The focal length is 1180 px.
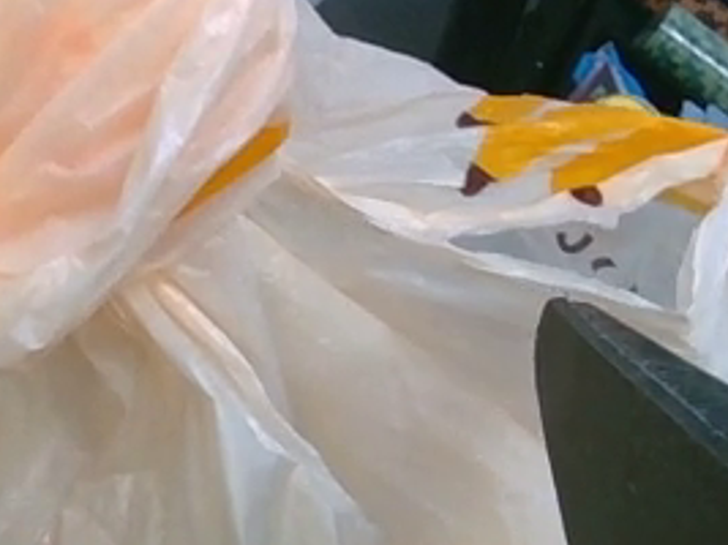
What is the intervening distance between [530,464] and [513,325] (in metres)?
0.02

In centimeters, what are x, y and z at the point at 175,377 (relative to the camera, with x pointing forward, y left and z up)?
(13.9, 2.2, -1.2)

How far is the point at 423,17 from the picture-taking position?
626mm

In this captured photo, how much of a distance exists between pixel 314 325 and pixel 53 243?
58mm

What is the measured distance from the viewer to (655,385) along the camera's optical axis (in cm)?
11.5

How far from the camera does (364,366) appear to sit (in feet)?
0.54

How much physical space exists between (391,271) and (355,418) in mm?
22

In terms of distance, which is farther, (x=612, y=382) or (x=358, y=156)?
(x=358, y=156)

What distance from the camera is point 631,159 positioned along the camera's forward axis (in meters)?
0.18

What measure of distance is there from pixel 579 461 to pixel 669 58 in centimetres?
57.3

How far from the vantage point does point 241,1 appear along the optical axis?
0.11m

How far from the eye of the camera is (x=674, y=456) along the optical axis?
0.353ft

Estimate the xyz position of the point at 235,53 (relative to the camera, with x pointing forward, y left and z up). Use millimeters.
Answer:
(110, 12, 21)

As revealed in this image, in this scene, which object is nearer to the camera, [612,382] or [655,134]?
[612,382]

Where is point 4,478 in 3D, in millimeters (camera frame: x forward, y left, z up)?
(144, 45, -25)

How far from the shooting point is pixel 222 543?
13.9 cm

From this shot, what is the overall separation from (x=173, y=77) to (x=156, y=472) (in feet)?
0.18

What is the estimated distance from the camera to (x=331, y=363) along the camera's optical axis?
0.538ft

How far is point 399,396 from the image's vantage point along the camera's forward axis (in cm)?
16.7
